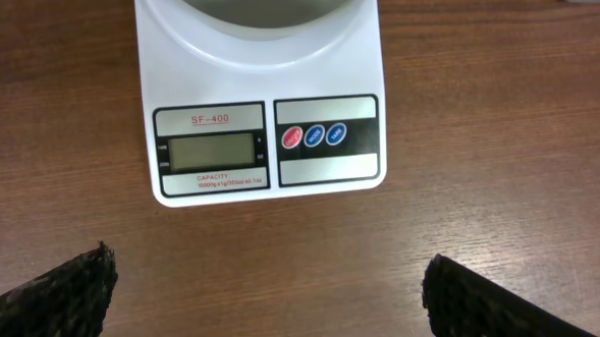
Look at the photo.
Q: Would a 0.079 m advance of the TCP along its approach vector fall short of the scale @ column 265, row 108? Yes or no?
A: Yes.
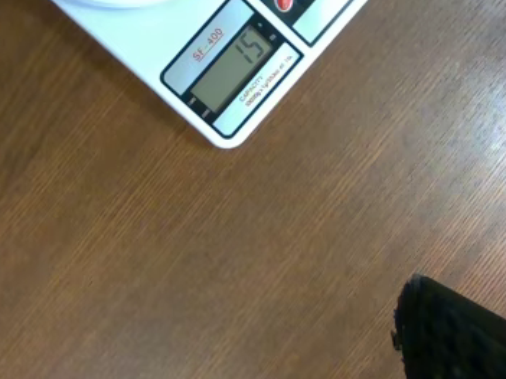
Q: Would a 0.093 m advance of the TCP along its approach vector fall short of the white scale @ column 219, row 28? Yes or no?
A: Yes.
